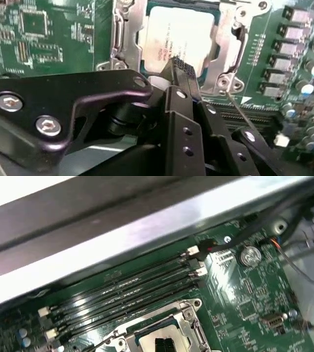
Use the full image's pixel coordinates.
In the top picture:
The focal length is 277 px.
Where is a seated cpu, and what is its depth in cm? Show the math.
Pixel: (178, 29)
Endpoints: (138, 32), (211, 42)
Size in pixels = sqrt((211 - 138)**2 + (42 - 32)**2) = 74 px
True size ~ 4.5 cm
Depth = focal length * true size / size in pixels = 277 * 4.5 / 74 = 16.8 cm
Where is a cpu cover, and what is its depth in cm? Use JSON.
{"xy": [118, 32], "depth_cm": 17.1}
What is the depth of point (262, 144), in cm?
11.7
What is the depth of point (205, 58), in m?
0.174
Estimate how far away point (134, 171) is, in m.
0.077
